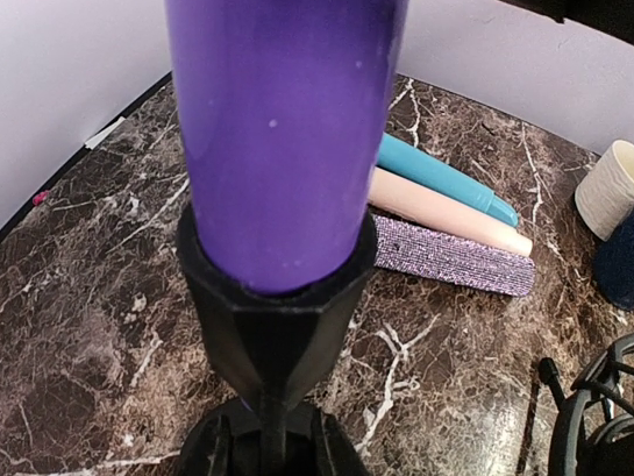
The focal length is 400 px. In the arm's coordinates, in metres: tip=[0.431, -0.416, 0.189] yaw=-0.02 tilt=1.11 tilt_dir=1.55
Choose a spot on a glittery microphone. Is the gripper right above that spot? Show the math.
Glittery microphone: at (410, 249)
Spot straight below the gripper: (272, 433)
Gap right in the image ≈ 0.111 m
Gap up in the image ≈ 0.154 m
Image right, in the arm's axes = (cos(yaw), sin(yaw)) = (cos(-0.02), sin(-0.02)) = (1.000, -0.020)
Image up, in the arm's axes = (-sin(yaw), cos(yaw)) = (0.020, 1.000)
Move = gap right × image right + gap up × image up = 0.111 × (1.000, -0.020) + 0.154 × (0.020, 1.000) = (0.114, 0.152) m
Goal = tip + move = (0.431, -0.416) + (0.114, 0.152) = (0.545, -0.264) m
Distance to move = √(0.114² + 0.152²) = 0.190 m
Lined up (within 0.02 m)? 0.190 ≥ 0.02, so no
